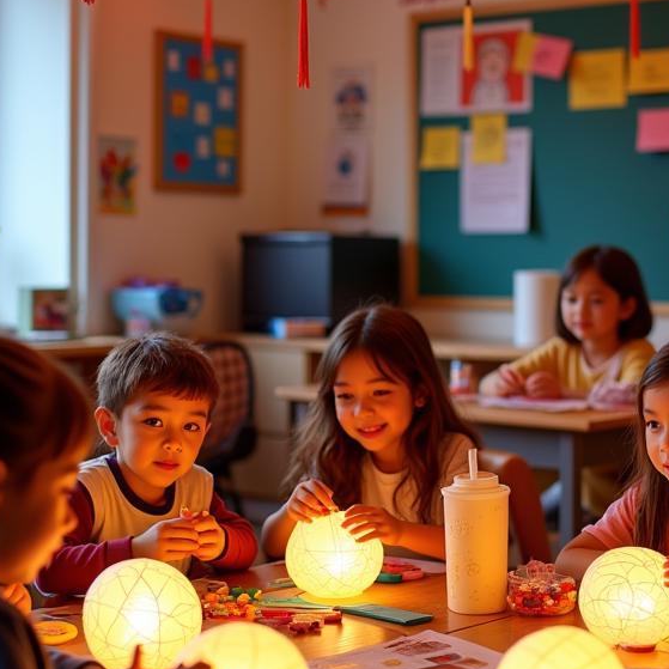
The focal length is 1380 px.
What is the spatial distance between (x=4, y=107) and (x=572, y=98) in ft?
6.93

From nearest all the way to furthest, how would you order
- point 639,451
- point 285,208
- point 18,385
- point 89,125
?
point 18,385
point 639,451
point 89,125
point 285,208

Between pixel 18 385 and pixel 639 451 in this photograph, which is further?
pixel 639 451

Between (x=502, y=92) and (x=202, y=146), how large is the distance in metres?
1.21

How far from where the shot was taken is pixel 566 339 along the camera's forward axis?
421 cm

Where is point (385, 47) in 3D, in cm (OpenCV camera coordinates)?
(21, -118, 561)

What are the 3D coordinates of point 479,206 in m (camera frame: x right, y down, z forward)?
(0.57, -0.50, 5.39)

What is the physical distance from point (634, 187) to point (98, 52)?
2.02 metres

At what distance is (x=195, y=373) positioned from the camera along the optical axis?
210cm

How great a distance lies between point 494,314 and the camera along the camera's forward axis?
538 cm

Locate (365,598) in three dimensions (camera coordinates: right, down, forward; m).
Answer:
(0.05, 0.39, 2.05)

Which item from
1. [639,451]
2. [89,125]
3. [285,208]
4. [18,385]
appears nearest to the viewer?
[18,385]

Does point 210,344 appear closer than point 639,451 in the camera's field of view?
No

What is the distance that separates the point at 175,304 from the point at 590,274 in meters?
1.64

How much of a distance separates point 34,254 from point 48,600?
3136mm

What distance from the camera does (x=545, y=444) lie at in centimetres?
372

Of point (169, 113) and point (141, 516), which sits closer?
point (141, 516)

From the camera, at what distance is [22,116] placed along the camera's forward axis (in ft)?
16.6

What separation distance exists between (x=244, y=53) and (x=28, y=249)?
4.17 feet

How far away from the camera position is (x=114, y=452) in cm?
231

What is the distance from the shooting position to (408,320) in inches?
99.2

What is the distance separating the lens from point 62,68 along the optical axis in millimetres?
4951

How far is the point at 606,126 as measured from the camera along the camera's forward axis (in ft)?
16.5
